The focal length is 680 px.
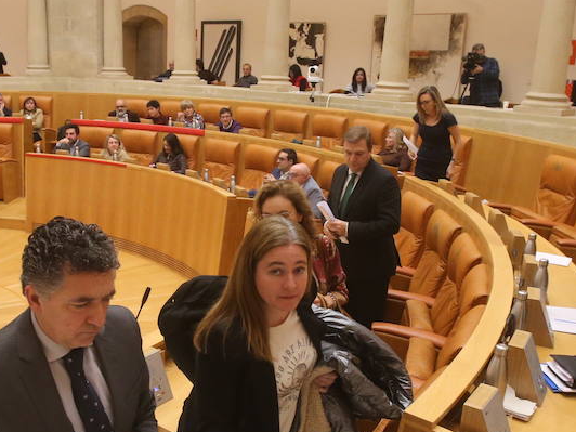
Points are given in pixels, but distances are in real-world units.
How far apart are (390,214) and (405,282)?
1.14 metres

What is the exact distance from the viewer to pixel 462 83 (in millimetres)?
12692

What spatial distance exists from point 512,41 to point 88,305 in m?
12.5

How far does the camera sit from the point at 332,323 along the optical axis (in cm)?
200

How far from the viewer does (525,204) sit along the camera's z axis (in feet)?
24.1

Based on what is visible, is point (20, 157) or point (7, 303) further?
point (20, 157)

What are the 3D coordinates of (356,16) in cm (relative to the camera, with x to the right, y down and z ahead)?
(136, -411, 1453)

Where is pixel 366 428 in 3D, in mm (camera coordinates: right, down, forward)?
(341, 959, 3076)

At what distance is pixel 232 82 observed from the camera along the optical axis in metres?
16.7

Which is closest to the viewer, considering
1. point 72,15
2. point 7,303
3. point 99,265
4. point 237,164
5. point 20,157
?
point 99,265

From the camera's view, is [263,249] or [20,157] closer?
[263,249]

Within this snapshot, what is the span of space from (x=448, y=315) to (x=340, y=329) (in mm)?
1649

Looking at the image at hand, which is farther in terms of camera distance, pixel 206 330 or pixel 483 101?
pixel 483 101

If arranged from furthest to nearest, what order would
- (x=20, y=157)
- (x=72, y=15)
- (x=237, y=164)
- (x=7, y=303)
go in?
(x=72, y=15) > (x=20, y=157) > (x=237, y=164) > (x=7, y=303)

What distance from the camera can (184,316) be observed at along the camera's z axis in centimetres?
197

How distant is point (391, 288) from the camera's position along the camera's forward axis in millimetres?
4781

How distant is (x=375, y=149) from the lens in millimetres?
8636

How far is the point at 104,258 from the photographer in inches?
59.2

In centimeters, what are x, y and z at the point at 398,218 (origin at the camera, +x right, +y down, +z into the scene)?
(57, 2, 366)

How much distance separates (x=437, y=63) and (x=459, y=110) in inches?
180

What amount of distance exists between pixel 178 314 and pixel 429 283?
2.45 meters

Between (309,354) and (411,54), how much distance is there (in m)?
12.5

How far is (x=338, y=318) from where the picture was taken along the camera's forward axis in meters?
2.02
